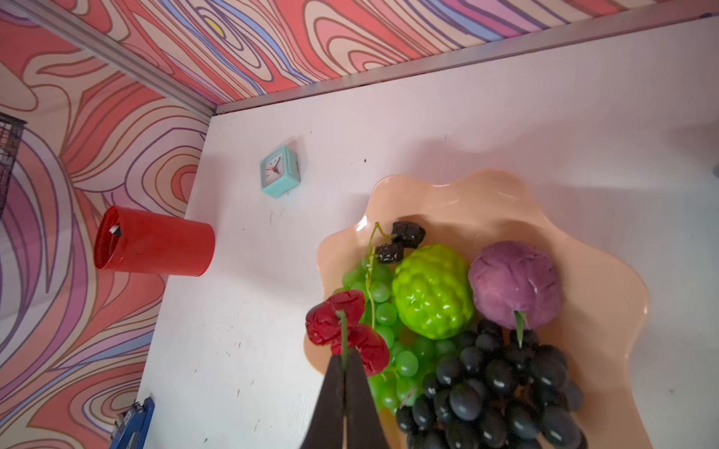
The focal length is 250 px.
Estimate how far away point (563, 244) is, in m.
0.174
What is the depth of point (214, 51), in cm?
45.7
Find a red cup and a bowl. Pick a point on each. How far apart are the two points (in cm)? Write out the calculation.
Red cup: at (155, 244), depth ≈ 42.2 cm
Bowl: at (473, 212), depth ≈ 21.7 cm
Offset across the image ≈ 42.9 cm
Depth offset = 42.2 − 21.7 = 20.5 cm
Total distance = √(offset across the image² + depth offset²) = √(42.9² + 20.5²) = 47.5 cm
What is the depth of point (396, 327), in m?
0.221
